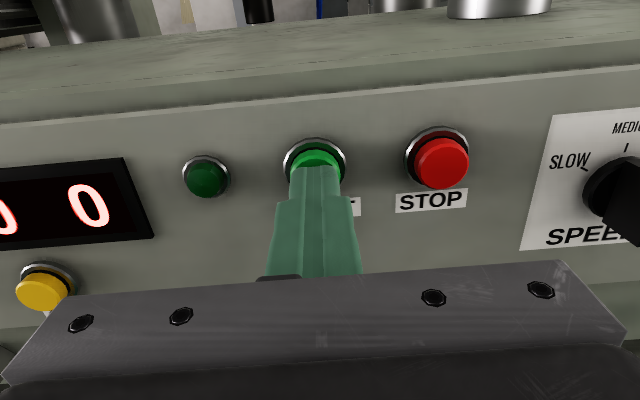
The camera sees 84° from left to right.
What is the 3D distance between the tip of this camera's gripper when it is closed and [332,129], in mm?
29

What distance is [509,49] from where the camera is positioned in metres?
0.163

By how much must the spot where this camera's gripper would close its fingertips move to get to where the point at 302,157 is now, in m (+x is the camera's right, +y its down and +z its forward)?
(-0.006, -0.013, -0.001)

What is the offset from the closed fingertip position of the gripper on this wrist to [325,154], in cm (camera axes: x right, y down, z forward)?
(0.5, -1.4, 0.1)

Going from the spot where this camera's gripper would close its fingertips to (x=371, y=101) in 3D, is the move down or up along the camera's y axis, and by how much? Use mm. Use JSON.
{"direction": "up", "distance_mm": 39}

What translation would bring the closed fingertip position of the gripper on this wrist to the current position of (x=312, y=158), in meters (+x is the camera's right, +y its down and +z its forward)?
(-0.001, -0.012, -0.002)

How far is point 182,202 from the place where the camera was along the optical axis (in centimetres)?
18.9

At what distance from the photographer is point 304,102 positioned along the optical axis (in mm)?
163

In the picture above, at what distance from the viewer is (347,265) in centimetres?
9.9

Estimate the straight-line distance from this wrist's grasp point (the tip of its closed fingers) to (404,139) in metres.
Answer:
0.050

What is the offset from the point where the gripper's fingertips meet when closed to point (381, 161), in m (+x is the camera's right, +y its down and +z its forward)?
(0.033, -0.013, 0.015)

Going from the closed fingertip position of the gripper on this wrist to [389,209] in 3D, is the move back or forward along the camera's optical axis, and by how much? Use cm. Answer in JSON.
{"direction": "forward", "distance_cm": 3.0}

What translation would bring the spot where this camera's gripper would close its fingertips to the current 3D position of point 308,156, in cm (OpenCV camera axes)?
(-0.3, -1.3, -0.2)

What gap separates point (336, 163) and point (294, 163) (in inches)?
0.78

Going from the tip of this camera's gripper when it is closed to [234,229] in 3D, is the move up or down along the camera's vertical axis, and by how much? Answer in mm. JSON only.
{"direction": "down", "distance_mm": 23}

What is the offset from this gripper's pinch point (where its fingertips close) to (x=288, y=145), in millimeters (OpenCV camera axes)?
(-13, -20, 10)

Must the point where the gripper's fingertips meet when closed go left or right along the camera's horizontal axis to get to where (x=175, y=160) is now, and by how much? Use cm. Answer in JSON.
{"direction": "left", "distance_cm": 7.0}

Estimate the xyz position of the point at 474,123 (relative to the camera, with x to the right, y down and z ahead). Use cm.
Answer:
(7.4, -3.7, 16.9)
